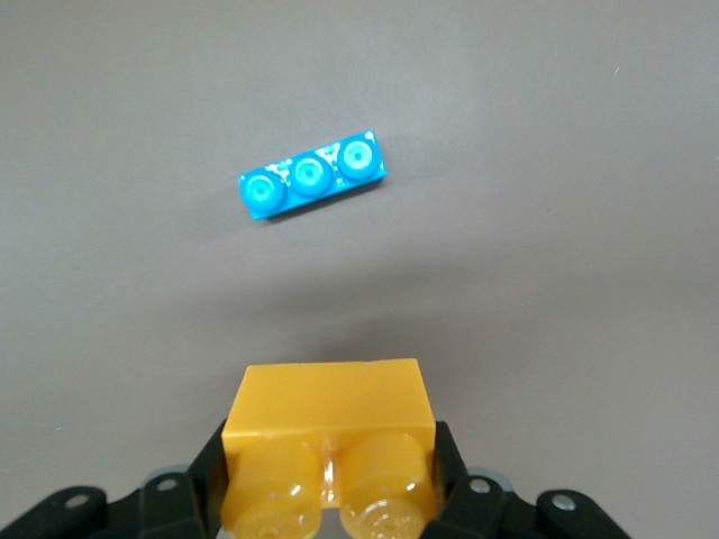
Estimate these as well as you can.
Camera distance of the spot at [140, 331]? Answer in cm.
33.4 centimeters
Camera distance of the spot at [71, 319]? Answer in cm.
33.1 centimeters
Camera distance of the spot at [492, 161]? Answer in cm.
32.4 centimeters
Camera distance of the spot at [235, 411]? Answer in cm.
13.4 centimeters
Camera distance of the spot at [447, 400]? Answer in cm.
35.1 centimeters
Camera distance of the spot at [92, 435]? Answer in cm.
34.5 centimeters
